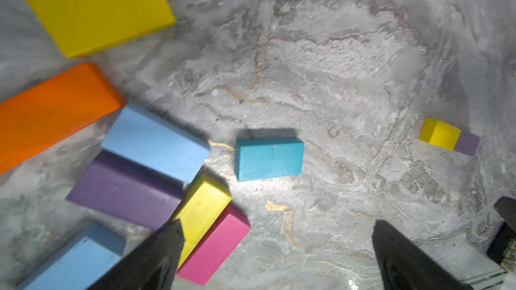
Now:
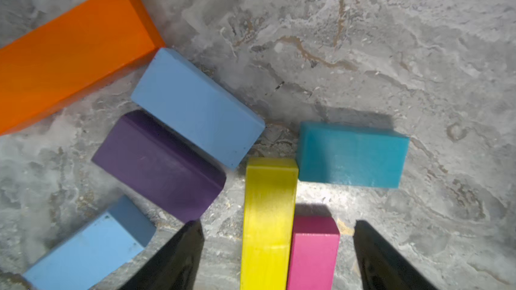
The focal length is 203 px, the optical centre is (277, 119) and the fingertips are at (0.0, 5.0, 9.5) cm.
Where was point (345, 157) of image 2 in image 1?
[267, 161]
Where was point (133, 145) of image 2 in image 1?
[106, 180]
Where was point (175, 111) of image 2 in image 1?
[140, 150]
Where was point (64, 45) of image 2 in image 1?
[35, 113]
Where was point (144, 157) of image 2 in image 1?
[116, 187]
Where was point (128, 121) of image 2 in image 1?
[99, 163]
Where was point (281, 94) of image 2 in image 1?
[220, 123]
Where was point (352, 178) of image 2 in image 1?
[273, 173]
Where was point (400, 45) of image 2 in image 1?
[295, 84]
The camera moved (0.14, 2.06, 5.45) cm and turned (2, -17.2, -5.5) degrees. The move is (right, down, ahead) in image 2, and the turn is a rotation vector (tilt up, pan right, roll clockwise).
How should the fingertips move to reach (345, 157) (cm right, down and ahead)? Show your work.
Match in image 1: (267, 161)
Lens distortion: small
With the camera's turn undone = (267, 161) rotated by (-2, 17.2, 5.5) degrees = (325, 172)
Parallax in x = 325 - 345 = -20 px
Pixels from centre = 325 - 277 = 48 px
Depth = (focal length × move right - pixels from centre × move ahead) / parallax = (203 × 0.14 - 48 × 5.45) / (-20) = (28.42 - 261.6) / (-20) = -233.18 / (-20) = 11.7 cm
Right of the camera = (x - centre x) × depth / focal length = (345 - 277) × 11.7 / 203 = 3.9 cm
Down from the camera = (y - centre y) × depth / focal length = (157 - 119) × 11.7 / 203 = 2.2 cm
From the fingertips = (right, down, depth) - fingertips = (3.9, 2.2, 11.7) - (0.0, 5.0, 9.5) = (3.9, -2.8, 2.2) cm
Between the fingers? no
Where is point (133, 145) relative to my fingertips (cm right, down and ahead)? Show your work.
Match in image 1: (106, 180)
Lens distortion: small
With the camera's turn undone = (106, 180) rotated by (-2, 17.2, 5.5) degrees = (186, 165)
Parallax in x = 186 - 133 = 53 px
Pixels from centre = 186 - 277 = -91 px
Depth = (focal length × move right - pixels from centre × move ahead) / parallax = (203 × 0.14 - (-91) × 5.45) / 53 = (28.42 - (-495.95)) / 53 = 524.37 / 53 = 9.9 cm
Right of the camera = (x - centre x) × depth / focal length = (133 - 277) × 9.9 / 203 = -7.0 cm
Down from the camera = (y - centre y) × depth / focal length = (145 - 119) × 9.9 / 203 = 1.3 cm
From the fingertips = (right, down, depth) - fingertips = (-7.0, 1.3, 9.9) - (0.0, 5.0, 9.5) = (-7.0, -3.7, 0.4) cm
Between the fingers? no
